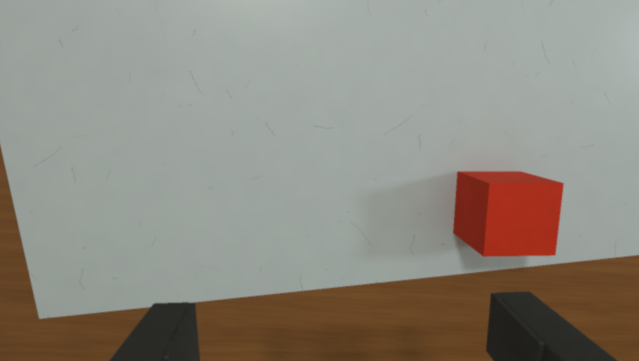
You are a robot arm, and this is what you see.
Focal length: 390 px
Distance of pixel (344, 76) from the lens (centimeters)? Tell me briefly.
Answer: The range from the camera to pixel (344, 76) is 24.9 cm.
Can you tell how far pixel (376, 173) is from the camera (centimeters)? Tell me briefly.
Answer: Looking through the camera, pixel (376, 173) is about 26.2 cm away.
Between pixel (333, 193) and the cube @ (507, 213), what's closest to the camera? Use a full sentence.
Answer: Between pixel (333, 193) and the cube @ (507, 213), the one that comes first in depth is the cube @ (507, 213).
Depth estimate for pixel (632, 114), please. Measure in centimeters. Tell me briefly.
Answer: The depth of pixel (632, 114) is 26.7 cm.
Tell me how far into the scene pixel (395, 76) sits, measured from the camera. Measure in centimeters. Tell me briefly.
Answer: Along the camera's viewing axis, pixel (395, 76) is 25.1 cm out.
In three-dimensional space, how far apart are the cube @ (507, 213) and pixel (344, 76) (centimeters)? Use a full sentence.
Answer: As the crow flies, the cube @ (507, 213) to pixel (344, 76) is 12.7 cm.
